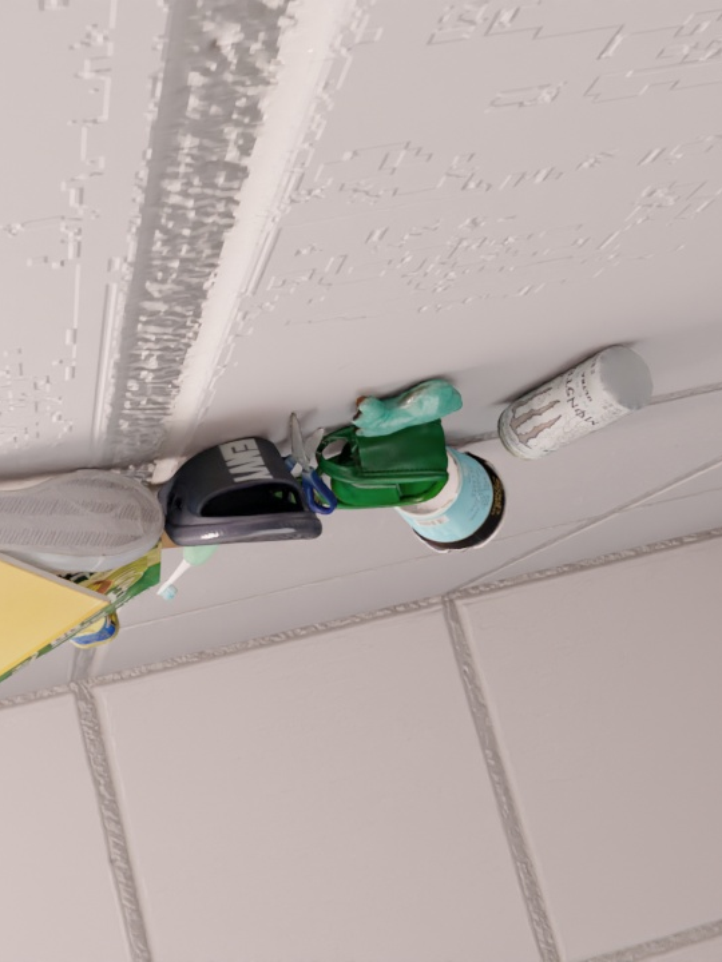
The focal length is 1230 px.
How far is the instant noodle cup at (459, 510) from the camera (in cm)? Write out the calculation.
Edges: (493, 467), (426, 545)
True size across the view ≈ 10.3 cm
Apparent size = √((493 - 426)² + (545 - 467)²) = 103 px
Distance from the camera = focal length · true size / apparent size = 1230 · 10.3 / 103 = 123.0 cm
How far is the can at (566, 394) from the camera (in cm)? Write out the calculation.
Edges: (499, 440), (647, 364)
True size across the view ≈ 14.5 cm
Apparent size = √((647 - 499)² + (440 - 364)²) = 166 px
Distance from the camera = focal length · true size / apparent size = 1230 · 14.5 / 166 = 107.4 cm
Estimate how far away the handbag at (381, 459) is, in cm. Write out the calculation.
Edges: (315, 470), (448, 464)
True size across the view ≈ 11.9 cm
Apparent size = √((448 - 315)² + (470 - 464)²) = 133 px
Distance from the camera = focal length · true size / apparent size = 1230 · 11.9 / 133 = 110.1 cm
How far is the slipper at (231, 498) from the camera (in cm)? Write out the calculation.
Edges: (163, 513), (317, 514)
True size across the view ≈ 12.9 cm
Apparent size = √((317 - 163)² + (514 - 513)²) = 154 px
Distance from the camera = focal length · true size / apparent size = 1230 · 12.9 / 154 = 103.0 cm
